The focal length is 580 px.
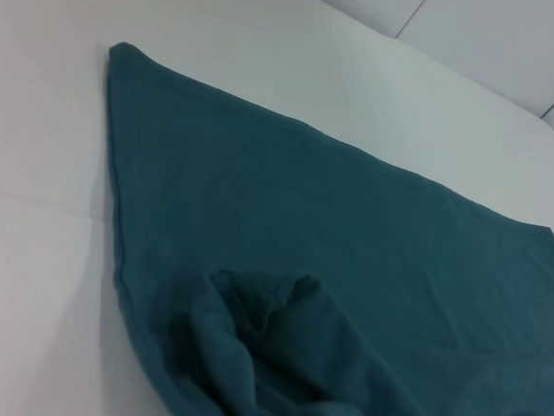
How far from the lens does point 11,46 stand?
0.39 m

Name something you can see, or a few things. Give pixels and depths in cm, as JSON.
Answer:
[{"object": "shirt", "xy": [255, 364], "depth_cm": 30.9}]

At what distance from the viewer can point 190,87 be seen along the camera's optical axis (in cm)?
47.1

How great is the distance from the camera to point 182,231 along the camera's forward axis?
0.35 meters

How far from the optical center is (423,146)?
671 mm

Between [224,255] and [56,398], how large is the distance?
0.14 m

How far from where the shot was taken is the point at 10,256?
0.901 feet

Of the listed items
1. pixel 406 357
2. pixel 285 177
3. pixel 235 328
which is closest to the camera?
pixel 235 328

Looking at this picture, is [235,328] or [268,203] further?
[268,203]

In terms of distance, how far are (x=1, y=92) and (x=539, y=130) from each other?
0.92 m

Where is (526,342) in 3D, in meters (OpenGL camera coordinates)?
(0.203, -0.110, -0.484)

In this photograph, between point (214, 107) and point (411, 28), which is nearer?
point (214, 107)

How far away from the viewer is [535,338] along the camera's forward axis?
0.50 m

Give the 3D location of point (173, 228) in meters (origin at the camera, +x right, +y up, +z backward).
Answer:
(-0.062, -0.012, -0.347)

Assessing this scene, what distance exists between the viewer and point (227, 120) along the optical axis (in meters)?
0.47

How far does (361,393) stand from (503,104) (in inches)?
32.63

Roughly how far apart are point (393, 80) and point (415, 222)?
316mm

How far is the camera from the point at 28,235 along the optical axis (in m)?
0.29
